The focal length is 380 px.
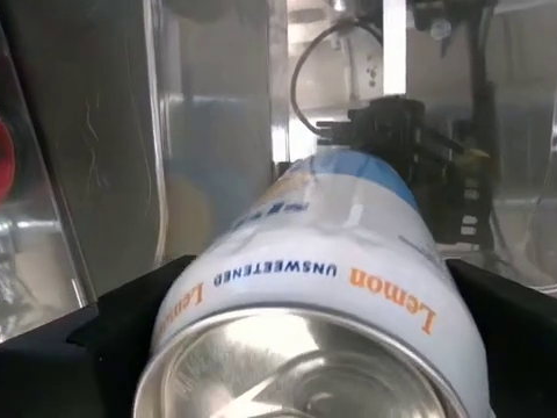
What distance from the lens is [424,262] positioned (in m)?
0.072

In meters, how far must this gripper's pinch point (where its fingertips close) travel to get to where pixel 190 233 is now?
0.106

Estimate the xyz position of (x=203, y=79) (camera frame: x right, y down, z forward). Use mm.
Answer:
(-35, -61, 179)

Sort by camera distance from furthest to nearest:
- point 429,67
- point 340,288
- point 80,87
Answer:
point 80,87 > point 429,67 > point 340,288

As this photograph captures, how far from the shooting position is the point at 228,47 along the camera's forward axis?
173 millimetres

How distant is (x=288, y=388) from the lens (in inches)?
2.54

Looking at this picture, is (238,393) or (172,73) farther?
(172,73)

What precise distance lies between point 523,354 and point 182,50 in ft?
0.574

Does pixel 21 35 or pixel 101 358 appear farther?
pixel 21 35

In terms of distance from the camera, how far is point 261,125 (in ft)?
0.582

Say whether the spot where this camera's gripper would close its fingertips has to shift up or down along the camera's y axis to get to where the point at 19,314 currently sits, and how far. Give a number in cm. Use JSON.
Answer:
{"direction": "down", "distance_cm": 4.5}

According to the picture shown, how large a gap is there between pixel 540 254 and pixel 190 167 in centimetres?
16.8

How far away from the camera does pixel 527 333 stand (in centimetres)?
7.3

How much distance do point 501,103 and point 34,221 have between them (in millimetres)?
247

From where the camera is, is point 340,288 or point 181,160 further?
point 181,160

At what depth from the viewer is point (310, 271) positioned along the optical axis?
0.062 meters

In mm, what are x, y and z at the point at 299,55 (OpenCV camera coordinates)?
(10, -68, 167)

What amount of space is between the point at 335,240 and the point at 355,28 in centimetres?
12.6

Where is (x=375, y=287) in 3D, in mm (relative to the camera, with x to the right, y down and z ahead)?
(16, 13, 61)

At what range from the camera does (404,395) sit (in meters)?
0.061

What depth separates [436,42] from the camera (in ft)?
0.507

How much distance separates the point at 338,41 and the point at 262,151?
5.9cm

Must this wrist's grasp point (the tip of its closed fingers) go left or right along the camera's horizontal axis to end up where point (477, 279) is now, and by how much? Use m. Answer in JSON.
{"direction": "right", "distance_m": 0.036}

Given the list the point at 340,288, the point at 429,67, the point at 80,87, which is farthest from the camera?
the point at 80,87

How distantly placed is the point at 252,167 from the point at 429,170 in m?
0.082

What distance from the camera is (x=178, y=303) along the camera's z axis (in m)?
0.069

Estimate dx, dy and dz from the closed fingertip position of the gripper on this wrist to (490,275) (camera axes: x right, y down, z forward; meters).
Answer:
(0.039, -0.004, -0.018)
